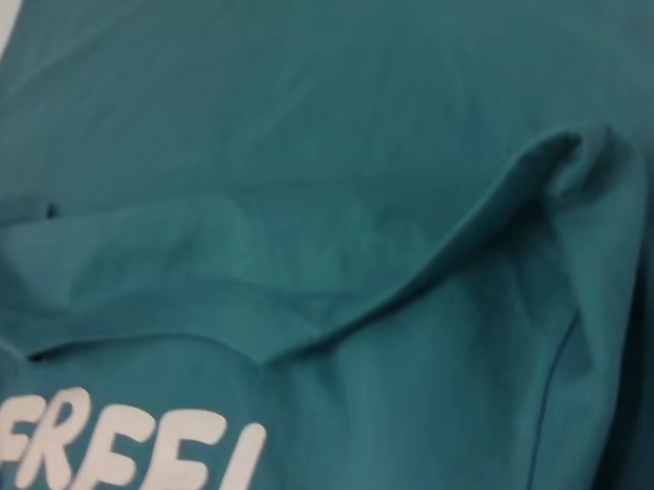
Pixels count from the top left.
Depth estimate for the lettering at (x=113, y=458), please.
33.5 cm
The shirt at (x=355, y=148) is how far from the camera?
35.6 cm
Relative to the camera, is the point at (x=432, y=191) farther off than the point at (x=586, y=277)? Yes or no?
Yes
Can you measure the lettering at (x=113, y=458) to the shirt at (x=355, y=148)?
18.1 cm
